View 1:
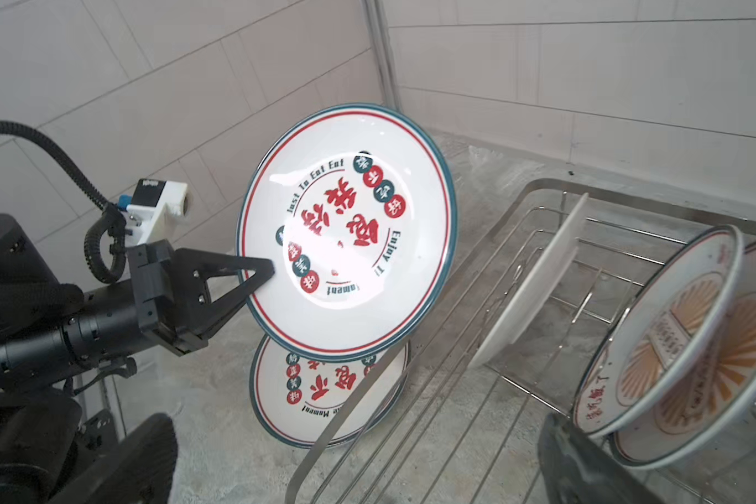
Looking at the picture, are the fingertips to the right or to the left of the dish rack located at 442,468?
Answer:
Left
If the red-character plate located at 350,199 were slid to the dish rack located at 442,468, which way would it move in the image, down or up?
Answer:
Down
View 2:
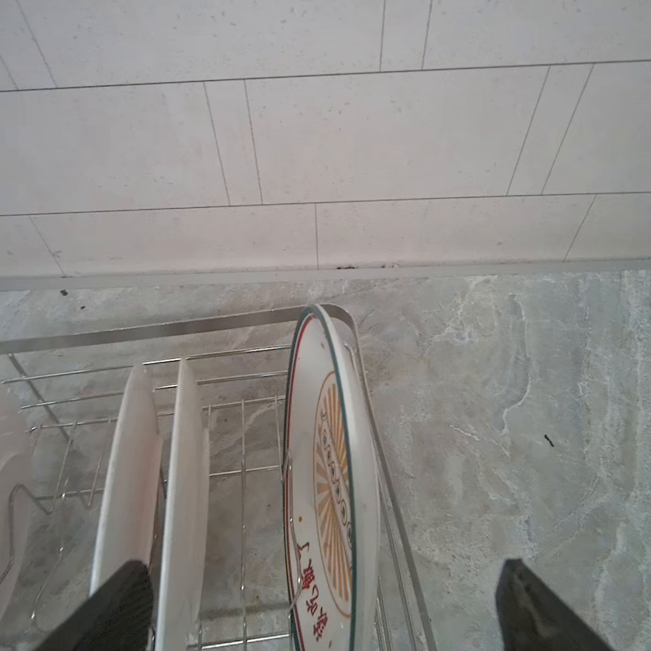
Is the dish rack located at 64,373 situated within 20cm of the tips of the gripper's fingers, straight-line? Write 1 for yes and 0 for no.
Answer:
0
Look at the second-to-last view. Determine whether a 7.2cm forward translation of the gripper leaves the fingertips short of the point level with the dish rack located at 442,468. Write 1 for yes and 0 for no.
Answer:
1
